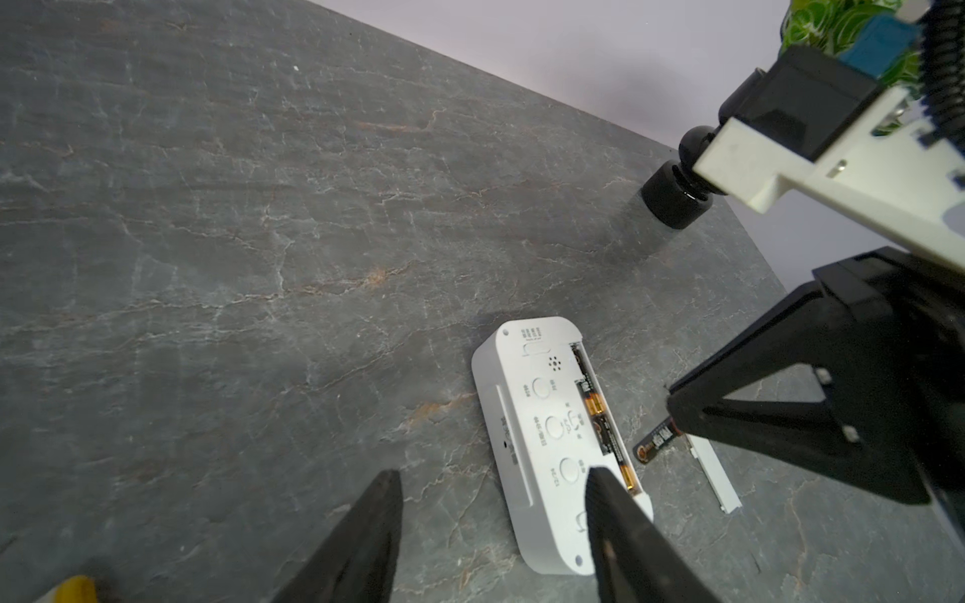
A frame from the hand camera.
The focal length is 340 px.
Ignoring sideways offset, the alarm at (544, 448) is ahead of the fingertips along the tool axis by 74 mm.
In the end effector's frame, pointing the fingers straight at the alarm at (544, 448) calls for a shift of 33 mm right and 71 mm down.
